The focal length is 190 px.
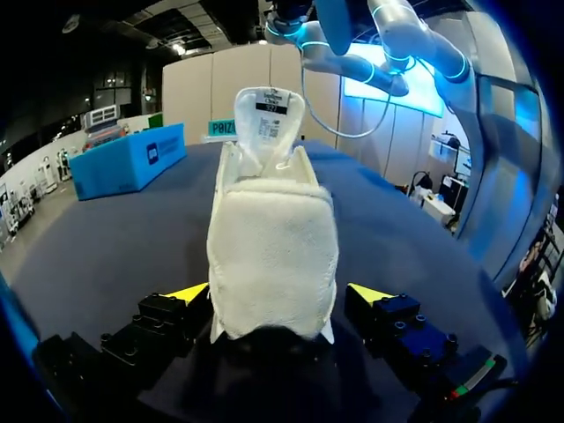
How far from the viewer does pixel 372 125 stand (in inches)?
74.45

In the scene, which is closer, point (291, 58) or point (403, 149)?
point (291, 58)

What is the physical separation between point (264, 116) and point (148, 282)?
0.711ft

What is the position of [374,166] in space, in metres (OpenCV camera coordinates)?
(1.276, -0.660, 2.234)

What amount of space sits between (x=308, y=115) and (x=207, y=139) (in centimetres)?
113.4

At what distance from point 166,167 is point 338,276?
57.0cm

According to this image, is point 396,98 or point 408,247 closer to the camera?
point 408,247

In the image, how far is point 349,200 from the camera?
0.335 metres

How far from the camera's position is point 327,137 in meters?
1.998

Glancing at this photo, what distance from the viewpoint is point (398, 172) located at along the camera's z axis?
2271 millimetres

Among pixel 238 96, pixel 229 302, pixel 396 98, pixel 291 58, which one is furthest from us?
pixel 291 58

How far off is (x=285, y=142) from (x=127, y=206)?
1.149ft

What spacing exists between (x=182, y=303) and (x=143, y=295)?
12.6cm

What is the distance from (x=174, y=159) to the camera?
1.829 feet

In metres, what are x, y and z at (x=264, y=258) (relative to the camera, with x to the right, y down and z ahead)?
(-0.006, 0.016, 0.068)

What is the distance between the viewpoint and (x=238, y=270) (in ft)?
0.201

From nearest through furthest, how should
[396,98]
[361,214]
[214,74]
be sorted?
[361,214], [396,98], [214,74]

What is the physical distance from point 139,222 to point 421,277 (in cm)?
41.8

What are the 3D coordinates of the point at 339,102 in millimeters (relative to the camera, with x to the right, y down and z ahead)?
(670, -1284, 1760)

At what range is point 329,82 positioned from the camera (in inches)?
64.64

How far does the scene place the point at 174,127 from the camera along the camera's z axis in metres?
0.517

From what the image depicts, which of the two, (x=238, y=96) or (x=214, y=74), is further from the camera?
(x=214, y=74)

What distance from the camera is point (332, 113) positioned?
1837mm
